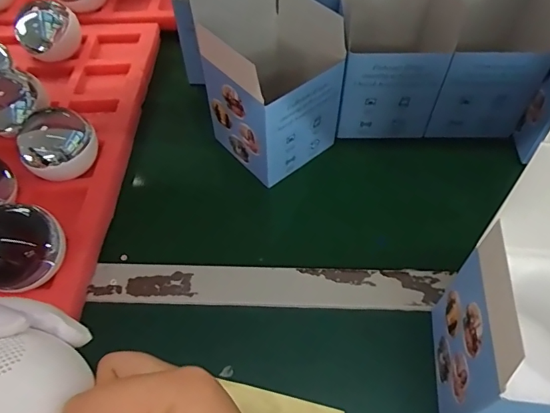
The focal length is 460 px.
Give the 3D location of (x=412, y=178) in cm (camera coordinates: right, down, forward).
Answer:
(18.4, -3.7, 61.9)

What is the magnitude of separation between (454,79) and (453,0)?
102 millimetres

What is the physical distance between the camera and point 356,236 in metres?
0.670

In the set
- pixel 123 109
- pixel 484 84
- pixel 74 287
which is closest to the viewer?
pixel 74 287

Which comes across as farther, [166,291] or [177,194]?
[177,194]

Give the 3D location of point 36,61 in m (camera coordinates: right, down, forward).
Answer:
(-0.314, -0.191, 0.608)

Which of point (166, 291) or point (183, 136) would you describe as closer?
point (166, 291)

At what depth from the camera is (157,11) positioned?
26.25 inches

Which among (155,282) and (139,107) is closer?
(155,282)

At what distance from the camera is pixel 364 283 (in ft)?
1.456

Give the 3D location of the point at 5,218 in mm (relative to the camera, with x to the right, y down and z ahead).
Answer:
(-228, 11, 390)

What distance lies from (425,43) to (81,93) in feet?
1.439

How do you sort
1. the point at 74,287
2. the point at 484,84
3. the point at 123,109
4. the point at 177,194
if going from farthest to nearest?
the point at 177,194, the point at 123,109, the point at 484,84, the point at 74,287

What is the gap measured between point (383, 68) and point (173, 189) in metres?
0.327

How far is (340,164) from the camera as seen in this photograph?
617mm

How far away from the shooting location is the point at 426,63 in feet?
1.553

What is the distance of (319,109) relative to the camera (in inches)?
18.94

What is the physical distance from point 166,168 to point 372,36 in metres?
0.314

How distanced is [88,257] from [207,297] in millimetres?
120

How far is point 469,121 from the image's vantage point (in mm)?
532

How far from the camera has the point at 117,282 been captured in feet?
1.465

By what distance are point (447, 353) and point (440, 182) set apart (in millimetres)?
298

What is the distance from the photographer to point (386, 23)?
56.0cm
